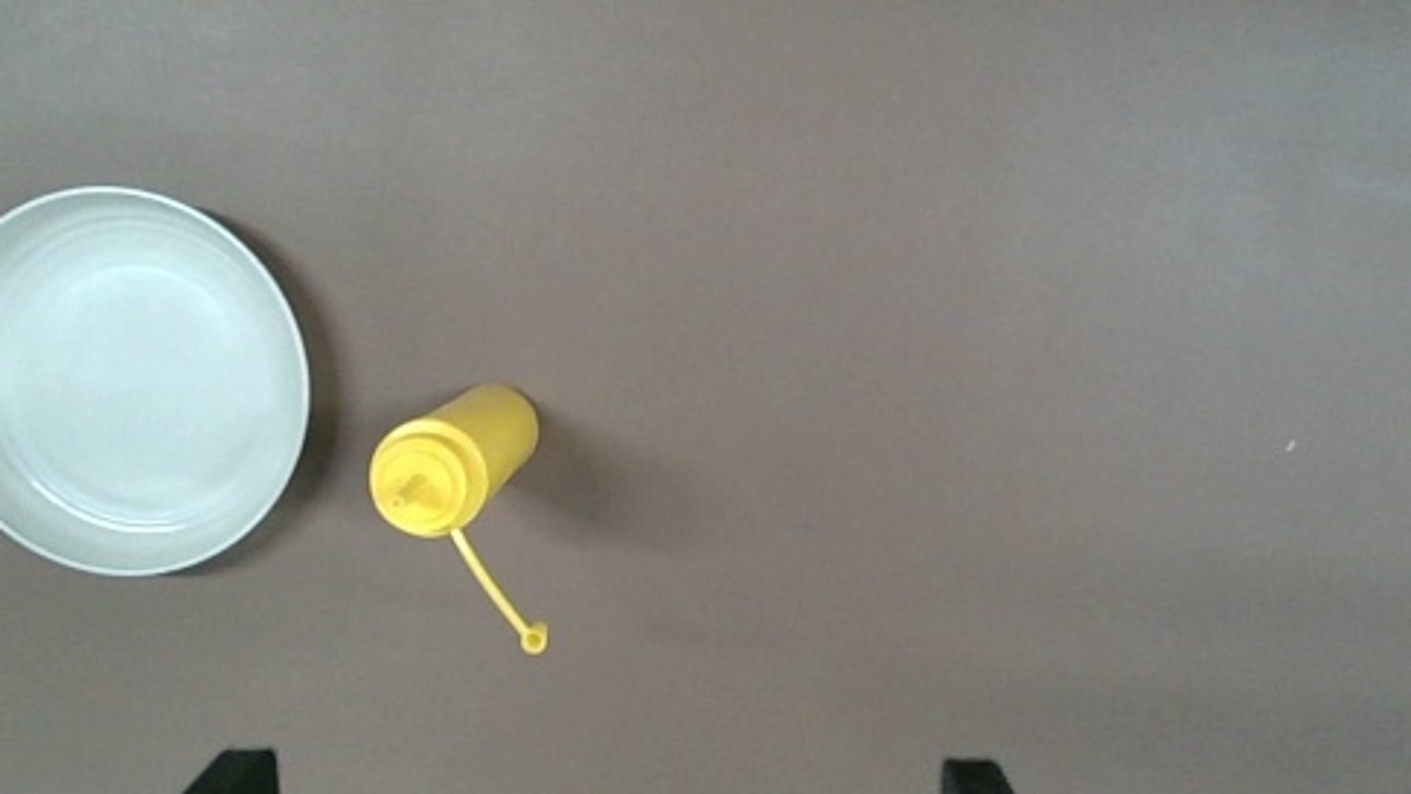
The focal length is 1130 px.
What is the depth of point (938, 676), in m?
0.593
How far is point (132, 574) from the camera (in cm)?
57.3
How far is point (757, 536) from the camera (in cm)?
58.6
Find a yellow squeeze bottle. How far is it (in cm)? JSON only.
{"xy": [443, 463], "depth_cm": 43.7}
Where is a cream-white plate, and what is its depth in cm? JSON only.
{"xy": [114, 347], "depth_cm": 58.0}
